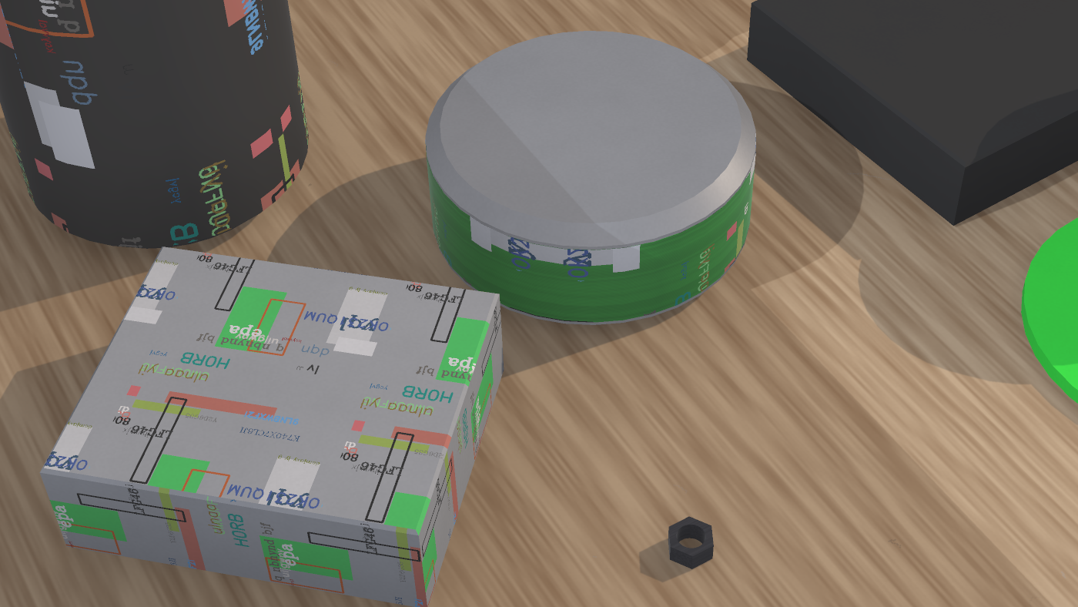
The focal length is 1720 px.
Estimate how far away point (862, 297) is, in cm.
44.2
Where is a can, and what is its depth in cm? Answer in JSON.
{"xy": [590, 176], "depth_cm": 42.5}
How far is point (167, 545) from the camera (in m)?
0.382
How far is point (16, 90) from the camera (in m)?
0.427
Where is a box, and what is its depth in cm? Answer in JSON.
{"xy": [282, 425], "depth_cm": 37.9}
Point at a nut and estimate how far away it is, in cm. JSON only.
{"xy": [691, 531], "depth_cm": 38.8}
